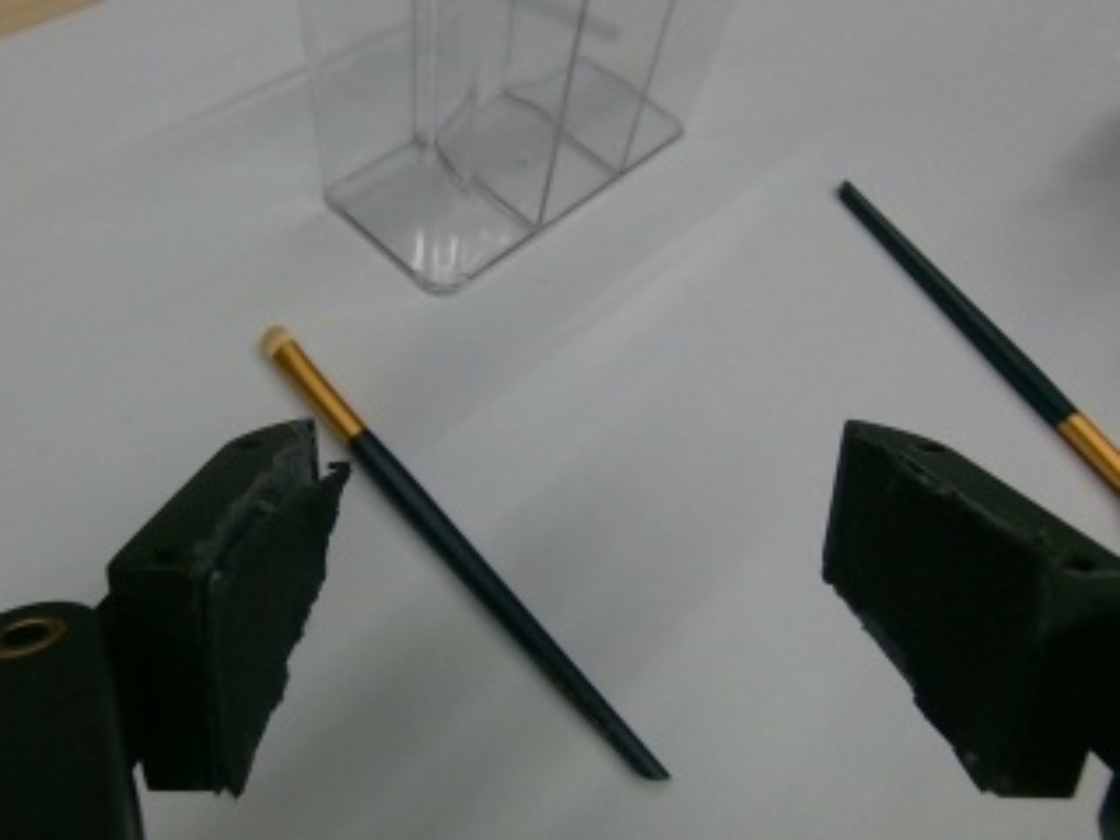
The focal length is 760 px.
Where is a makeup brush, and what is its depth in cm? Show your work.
Position in the image: (383, 467)
Opposite edges: (268, 334), (653, 779)
Size in pixels = √((653 - 268)² + (779 - 334)²) = 588 px
True size ≈ 15.0 cm
Depth = focal length × true size / size in pixels = 760 × 15.0 / 588 = 19.4 cm
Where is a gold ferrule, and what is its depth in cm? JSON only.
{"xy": [1079, 432], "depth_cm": 22.4}
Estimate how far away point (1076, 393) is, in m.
0.239
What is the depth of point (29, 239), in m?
0.226
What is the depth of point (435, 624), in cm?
18.2
